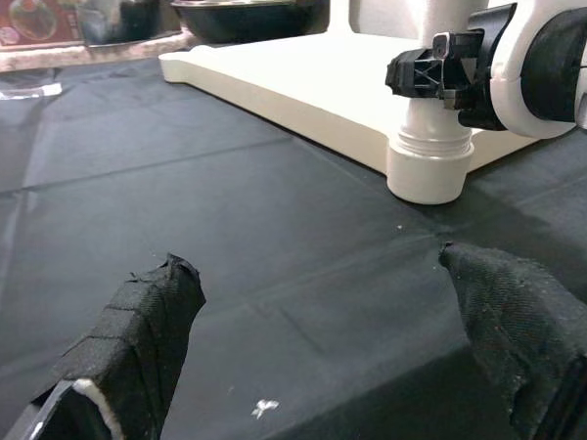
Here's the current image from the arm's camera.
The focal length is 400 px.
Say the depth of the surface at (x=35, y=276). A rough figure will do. around 23 centimeters
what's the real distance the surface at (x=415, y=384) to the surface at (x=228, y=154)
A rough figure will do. around 27 centimeters
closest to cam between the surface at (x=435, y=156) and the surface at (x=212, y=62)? the surface at (x=435, y=156)
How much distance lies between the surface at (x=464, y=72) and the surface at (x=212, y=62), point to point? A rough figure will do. around 42 centimeters
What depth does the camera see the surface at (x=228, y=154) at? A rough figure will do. around 37 centimeters
